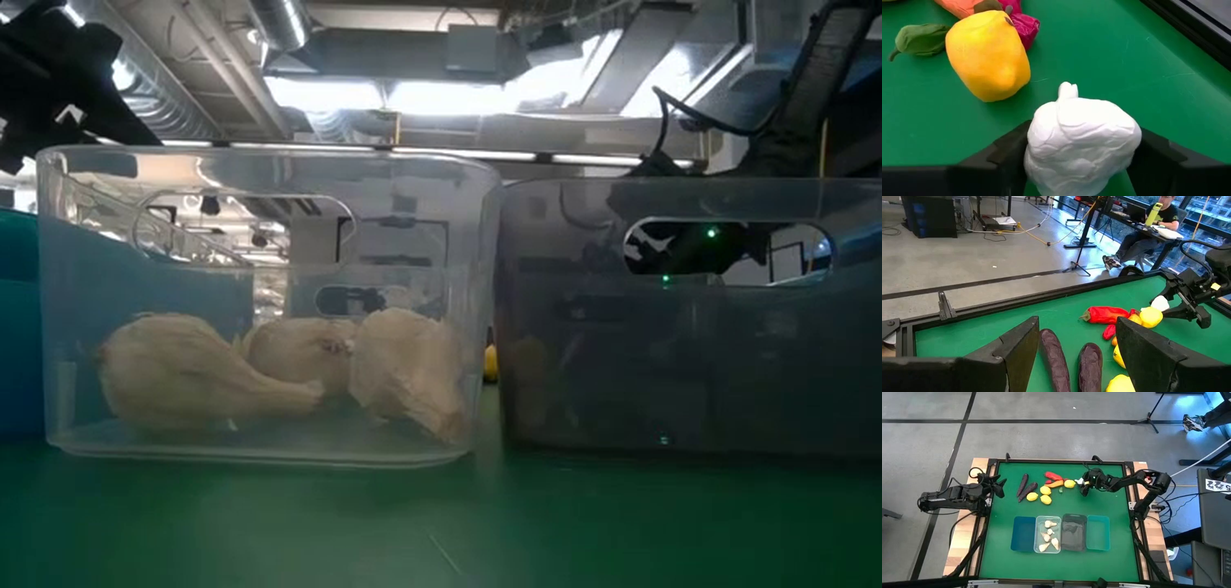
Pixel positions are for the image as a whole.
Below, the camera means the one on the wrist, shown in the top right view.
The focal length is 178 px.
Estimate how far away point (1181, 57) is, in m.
0.153
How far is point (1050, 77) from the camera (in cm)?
14.2
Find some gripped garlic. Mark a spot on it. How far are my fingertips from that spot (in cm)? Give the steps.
Where the fingertips would meet: at (1073, 128), depth: about 10.9 cm
Gripped garlic: at (1081, 143), depth: about 7.3 cm
Forward = object depth - fingertip depth = 7.3 - 10.9 = -3.6 cm
Right of the fingertips: about 0.0 cm
Down from the fingertips: about 0.1 cm
Straight-line distance = sqrt(forward^2 + right^2 + down^2) = sqrt((-3.6)^2 + 0.0^2 + 0.1^2) = 3.6 cm
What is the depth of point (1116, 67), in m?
0.148
